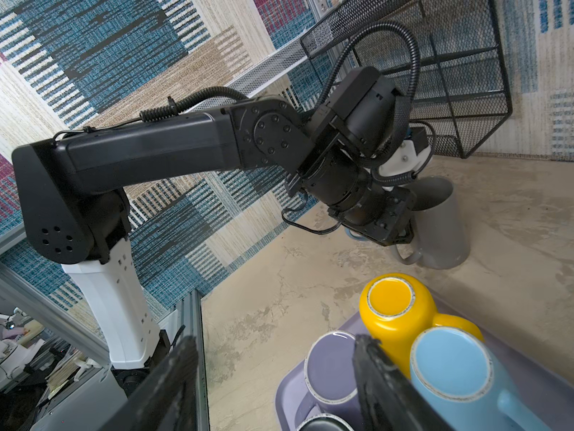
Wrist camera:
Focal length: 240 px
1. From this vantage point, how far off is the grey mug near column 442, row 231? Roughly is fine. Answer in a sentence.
In this image, the depth of the grey mug near column 442, row 231 is roughly 35 centimetres.
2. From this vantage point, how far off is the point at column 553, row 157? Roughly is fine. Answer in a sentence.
In this image, the depth of the point at column 553, row 157 is roughly 45 centimetres.
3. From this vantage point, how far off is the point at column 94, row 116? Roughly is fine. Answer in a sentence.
In this image, the depth of the point at column 94, row 116 is roughly 55 centimetres.
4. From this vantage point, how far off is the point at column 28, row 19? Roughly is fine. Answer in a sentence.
In this image, the depth of the point at column 28, row 19 is roughly 46 centimetres.
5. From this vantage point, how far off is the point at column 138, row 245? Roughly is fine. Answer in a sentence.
In this image, the depth of the point at column 138, row 245 is roughly 66 centimetres.
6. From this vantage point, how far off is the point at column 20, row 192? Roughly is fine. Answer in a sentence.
In this image, the depth of the point at column 20, row 192 is roughly 21 centimetres.
